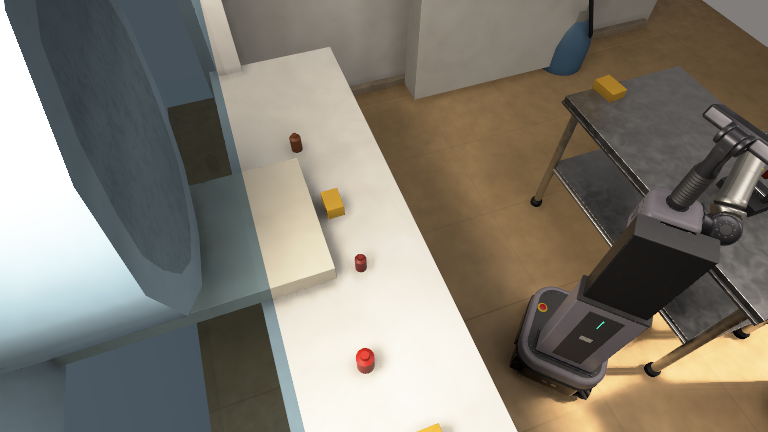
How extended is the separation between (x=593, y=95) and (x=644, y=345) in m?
1.34

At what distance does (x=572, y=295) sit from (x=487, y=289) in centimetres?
83.7

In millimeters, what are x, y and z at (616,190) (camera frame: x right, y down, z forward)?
(1292, -142, 2546)

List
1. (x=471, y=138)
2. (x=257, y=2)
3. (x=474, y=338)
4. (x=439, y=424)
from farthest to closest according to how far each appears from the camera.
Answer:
(x=471, y=138) > (x=257, y=2) > (x=474, y=338) > (x=439, y=424)

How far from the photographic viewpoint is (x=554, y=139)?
3.29 meters

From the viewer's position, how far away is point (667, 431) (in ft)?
7.18

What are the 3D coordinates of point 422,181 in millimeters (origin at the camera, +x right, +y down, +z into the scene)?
(258, -231, 3064)

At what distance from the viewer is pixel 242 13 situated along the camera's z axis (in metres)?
2.80

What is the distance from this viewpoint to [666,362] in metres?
2.20

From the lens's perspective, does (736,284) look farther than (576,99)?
No

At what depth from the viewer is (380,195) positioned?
1.91 metres

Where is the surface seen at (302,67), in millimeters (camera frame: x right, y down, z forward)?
(-426, -775, 2391)

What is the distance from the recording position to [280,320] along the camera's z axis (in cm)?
159.5

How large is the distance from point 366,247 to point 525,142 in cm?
196.4

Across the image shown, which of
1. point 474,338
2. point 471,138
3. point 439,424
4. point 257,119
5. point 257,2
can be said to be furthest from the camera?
point 471,138

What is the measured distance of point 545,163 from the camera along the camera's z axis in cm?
316.0

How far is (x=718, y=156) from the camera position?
1.23 meters

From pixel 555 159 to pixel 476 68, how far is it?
117.3cm

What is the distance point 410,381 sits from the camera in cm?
147.8

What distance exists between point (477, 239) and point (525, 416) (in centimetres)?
101.9

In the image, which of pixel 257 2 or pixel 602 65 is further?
pixel 602 65

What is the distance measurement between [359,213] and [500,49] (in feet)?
7.06

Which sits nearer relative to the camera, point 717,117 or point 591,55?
point 717,117
